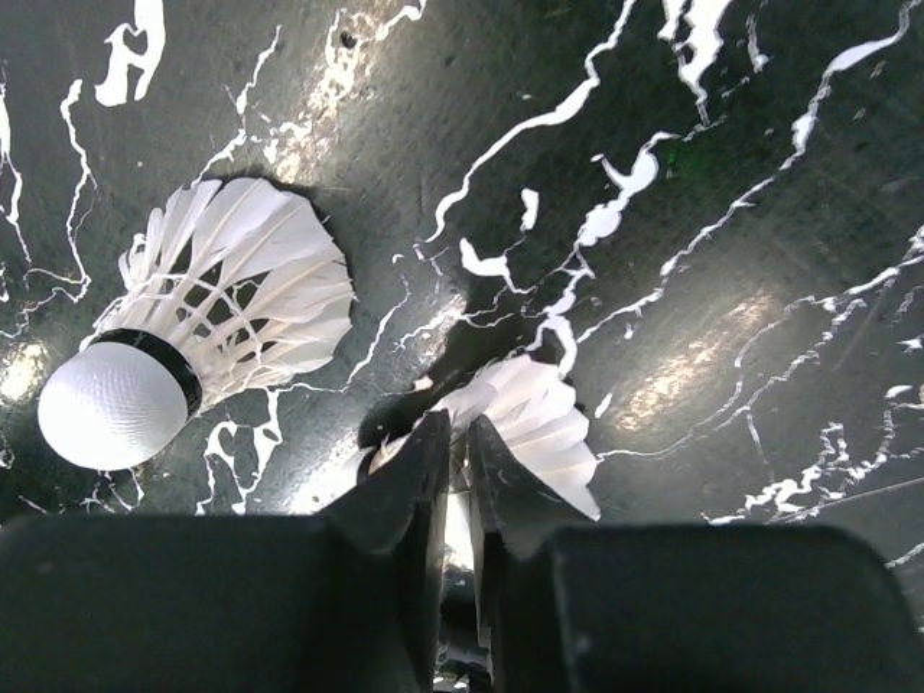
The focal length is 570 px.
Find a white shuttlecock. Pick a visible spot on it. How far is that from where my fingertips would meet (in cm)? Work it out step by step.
Where the fingertips would meet: at (456, 424), depth ≈ 14.9 cm
White shuttlecock: at (236, 302), depth ≈ 13.9 cm
Ahead = object depth - fingertip depth = 13.9 - 14.9 = -1.0 cm
Right of the fingertips ≈ -5.4 cm
Down from the fingertips ≈ -3.1 cm
Total distance = √(ahead² + right² + down²) = √((-1.0)² + (-5.4)² + (-3.1)²) = 6.3 cm
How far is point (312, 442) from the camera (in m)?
0.209
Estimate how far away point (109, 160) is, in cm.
16.3
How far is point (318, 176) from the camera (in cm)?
15.7
